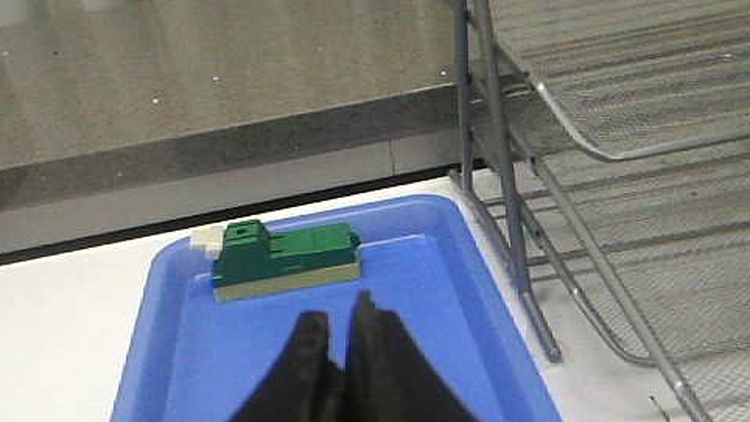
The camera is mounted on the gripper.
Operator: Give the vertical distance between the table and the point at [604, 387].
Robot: 0.0 centimeters.
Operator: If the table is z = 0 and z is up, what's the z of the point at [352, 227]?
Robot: 1.8 centimeters.
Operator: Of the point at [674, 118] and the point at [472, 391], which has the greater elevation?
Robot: The point at [674, 118].
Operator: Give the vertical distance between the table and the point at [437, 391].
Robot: 28.2 centimeters.
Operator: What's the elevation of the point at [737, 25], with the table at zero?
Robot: 15.1 centimeters.
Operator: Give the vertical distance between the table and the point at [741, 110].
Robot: 15.3 centimeters.
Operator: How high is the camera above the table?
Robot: 34.8 centimeters.
